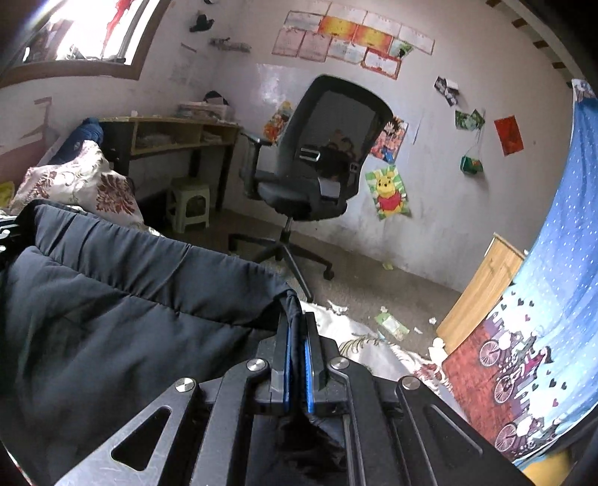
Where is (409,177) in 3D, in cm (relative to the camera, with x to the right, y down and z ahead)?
(84.6, -60.9, 148.0)

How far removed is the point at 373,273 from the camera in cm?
160.8

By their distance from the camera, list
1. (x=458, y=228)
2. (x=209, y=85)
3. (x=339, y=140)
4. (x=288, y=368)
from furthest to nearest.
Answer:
(x=458, y=228)
(x=209, y=85)
(x=339, y=140)
(x=288, y=368)

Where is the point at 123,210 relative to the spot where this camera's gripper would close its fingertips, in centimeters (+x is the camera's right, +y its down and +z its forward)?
(-47.7, -17.3, 36.7)

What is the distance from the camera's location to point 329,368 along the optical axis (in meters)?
0.07

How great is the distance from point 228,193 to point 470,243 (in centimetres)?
210.9

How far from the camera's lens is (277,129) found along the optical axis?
148.5 centimetres

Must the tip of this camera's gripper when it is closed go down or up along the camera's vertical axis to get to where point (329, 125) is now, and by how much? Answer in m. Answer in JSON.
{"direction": "up", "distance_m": 0.534}

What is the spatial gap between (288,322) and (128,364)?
0.388 ft

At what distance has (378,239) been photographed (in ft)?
5.71

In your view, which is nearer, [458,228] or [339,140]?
[339,140]

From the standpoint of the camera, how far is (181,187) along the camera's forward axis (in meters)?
1.28

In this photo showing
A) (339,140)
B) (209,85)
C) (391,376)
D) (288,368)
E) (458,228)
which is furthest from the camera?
(458,228)

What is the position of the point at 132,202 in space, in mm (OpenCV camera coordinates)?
(-491, -171, 551)

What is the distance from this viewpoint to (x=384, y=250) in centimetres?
176.9

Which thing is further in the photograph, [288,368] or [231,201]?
[231,201]

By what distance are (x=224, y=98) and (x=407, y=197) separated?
1550 millimetres

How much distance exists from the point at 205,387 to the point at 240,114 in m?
1.83

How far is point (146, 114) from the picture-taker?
36.22 inches

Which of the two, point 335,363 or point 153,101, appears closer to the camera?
point 335,363

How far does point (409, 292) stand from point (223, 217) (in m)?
1.50

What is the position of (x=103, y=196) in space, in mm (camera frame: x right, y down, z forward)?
(-510, -168, 435)

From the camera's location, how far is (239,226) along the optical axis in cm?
163.3

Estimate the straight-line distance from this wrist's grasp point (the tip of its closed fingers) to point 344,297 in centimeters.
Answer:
119.9

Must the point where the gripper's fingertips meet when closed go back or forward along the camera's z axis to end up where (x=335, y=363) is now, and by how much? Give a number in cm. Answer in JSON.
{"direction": "back", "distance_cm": 5.3}

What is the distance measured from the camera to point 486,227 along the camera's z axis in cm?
147.2

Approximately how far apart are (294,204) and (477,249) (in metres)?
1.76
